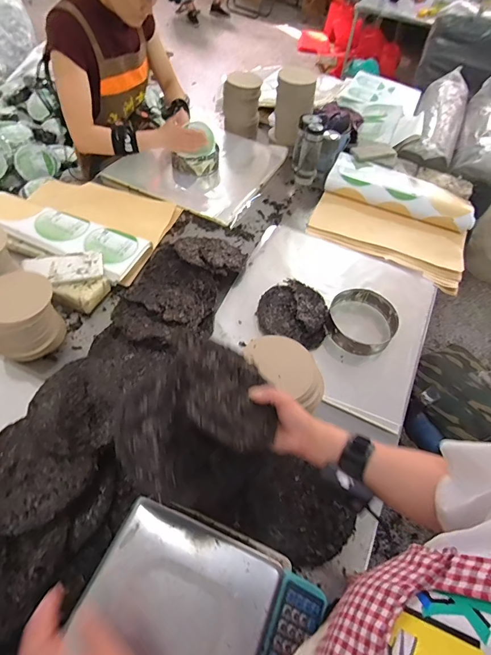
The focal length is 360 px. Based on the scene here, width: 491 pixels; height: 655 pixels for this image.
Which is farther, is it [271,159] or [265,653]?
[271,159]

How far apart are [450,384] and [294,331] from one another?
50.5 cm

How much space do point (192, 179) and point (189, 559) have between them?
3.712 ft

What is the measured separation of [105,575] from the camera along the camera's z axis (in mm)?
505

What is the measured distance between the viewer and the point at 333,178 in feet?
4.144

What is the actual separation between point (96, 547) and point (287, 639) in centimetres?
33.0

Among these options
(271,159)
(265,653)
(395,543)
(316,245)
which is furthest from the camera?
(271,159)

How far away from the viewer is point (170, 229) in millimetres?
1121

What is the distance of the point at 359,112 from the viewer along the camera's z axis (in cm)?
150.8

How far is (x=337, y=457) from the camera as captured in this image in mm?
492

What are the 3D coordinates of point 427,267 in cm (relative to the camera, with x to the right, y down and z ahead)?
(53.8, -17.8, 107.9)

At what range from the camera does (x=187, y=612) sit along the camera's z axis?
18.70 inches

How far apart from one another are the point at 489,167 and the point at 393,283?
2.085ft

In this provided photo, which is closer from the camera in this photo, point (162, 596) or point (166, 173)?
point (162, 596)

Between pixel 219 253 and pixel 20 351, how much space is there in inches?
20.85

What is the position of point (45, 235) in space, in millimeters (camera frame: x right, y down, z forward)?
(-533, -245, 968)

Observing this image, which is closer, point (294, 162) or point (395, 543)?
point (395, 543)

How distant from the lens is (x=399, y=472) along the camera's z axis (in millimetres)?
454

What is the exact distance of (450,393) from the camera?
102.6 centimetres

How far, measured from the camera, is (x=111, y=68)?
1120 mm

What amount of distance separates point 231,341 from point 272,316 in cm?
12.8

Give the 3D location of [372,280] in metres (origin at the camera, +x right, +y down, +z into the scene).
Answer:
(0.366, -0.135, 1.051)

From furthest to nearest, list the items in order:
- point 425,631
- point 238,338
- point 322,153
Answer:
point 322,153 → point 238,338 → point 425,631
